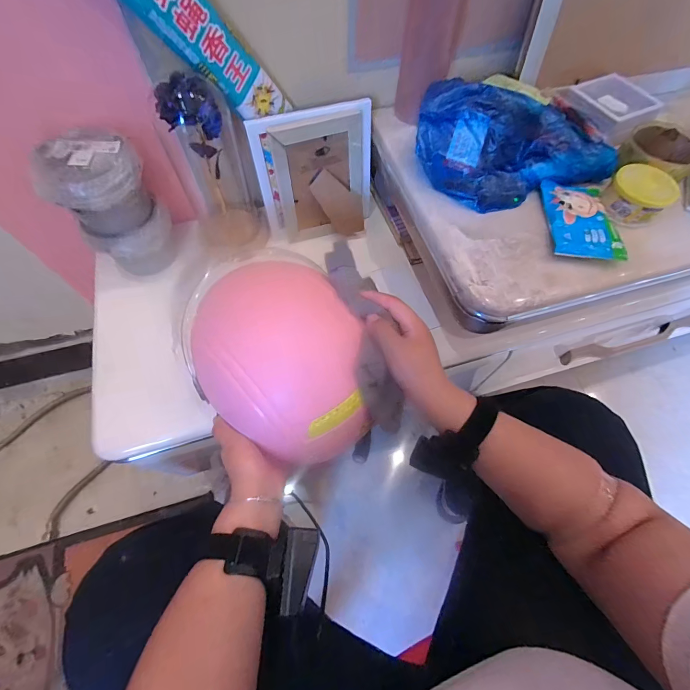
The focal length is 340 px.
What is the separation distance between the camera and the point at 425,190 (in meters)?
0.419

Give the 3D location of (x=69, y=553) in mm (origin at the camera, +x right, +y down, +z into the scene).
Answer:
(-535, 404, 651)

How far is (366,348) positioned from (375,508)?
1.707 feet

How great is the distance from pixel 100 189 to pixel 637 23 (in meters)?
1.091

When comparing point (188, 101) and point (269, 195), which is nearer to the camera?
point (188, 101)

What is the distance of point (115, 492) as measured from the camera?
2.337ft

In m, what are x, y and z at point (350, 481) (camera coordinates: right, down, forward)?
(0.012, 0.299, 0.733)

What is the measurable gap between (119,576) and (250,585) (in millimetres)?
163

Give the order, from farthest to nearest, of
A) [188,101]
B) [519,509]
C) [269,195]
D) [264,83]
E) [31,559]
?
1. [31,559]
2. [269,195]
3. [264,83]
4. [188,101]
5. [519,509]

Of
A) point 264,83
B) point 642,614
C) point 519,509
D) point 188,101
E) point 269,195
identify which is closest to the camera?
point 642,614

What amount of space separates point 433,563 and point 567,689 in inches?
20.98

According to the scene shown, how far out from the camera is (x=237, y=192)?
0.485 metres

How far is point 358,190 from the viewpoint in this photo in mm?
518

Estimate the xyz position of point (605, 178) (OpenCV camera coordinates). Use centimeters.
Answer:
(33.3, -21.3, 42.8)

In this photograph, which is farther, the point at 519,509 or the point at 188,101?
the point at 188,101

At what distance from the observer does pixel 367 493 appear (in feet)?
2.390

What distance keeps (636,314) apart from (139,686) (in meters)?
0.925

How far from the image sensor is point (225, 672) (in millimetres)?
252

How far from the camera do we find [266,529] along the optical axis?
317 mm

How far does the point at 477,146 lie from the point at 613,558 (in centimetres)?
41.2

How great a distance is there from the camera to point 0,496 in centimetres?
69.2

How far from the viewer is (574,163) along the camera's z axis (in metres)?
0.395

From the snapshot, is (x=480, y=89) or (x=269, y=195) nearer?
(x=480, y=89)
